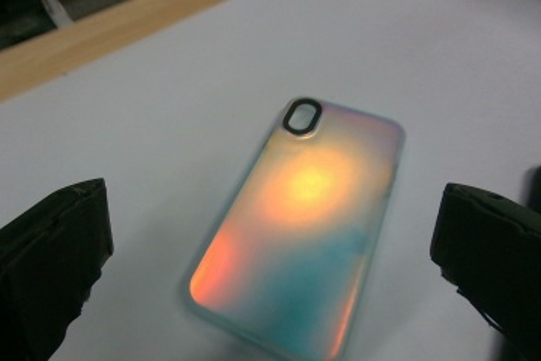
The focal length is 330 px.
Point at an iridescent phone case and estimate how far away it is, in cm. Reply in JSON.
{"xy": [302, 226], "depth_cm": 17.0}
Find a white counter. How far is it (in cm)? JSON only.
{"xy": [148, 113], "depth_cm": 21.6}
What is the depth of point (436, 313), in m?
0.145
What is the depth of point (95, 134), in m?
0.207
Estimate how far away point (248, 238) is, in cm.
16.7
